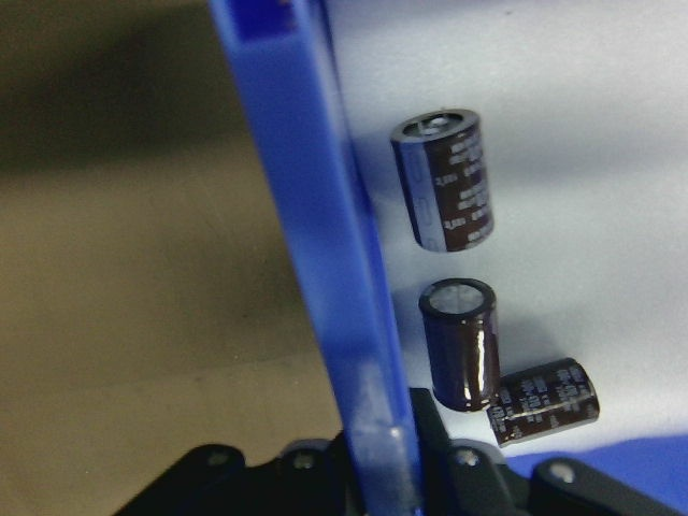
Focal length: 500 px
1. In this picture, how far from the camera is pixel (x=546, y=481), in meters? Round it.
0.10 meters
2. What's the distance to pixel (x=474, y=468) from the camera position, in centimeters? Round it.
11 centimeters
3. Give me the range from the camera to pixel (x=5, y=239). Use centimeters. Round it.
24 centimeters
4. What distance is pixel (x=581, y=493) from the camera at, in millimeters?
100 millimeters
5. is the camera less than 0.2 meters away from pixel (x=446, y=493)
yes
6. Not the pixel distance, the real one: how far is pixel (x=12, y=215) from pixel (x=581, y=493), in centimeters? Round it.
26 centimeters
